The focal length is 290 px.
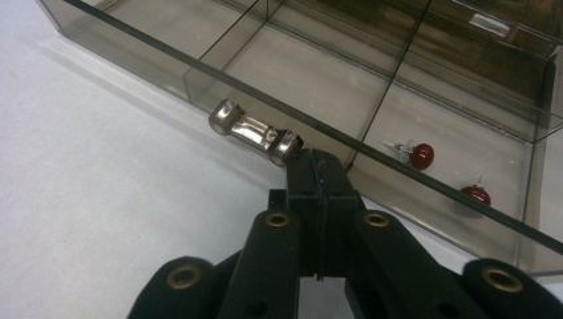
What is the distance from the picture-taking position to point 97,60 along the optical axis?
0.14 m

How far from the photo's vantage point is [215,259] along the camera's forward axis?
0.10 metres

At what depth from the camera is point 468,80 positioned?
0.500 ft

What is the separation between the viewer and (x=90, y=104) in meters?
0.12

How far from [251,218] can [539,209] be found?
0.396 feet

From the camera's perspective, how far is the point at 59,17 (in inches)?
4.98

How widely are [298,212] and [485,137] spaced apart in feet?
0.38

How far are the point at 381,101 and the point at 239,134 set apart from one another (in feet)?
0.26

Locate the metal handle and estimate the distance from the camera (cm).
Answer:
(255, 133), 9.4 cm

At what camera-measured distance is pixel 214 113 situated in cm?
9.6

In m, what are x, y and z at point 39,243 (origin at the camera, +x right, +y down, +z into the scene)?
(-0.081, 0.029, 0.096)

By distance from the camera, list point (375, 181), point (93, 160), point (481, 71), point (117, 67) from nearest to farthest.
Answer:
point (375, 181) < point (93, 160) < point (117, 67) < point (481, 71)

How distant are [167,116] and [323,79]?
0.247ft

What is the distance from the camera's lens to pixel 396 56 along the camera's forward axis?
0.507 feet

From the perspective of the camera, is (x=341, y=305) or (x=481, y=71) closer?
(x=341, y=305)

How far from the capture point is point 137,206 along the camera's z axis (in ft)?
0.35

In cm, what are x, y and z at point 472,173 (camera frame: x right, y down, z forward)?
(8.4, 0.6, 12.7)

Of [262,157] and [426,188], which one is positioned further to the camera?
[262,157]
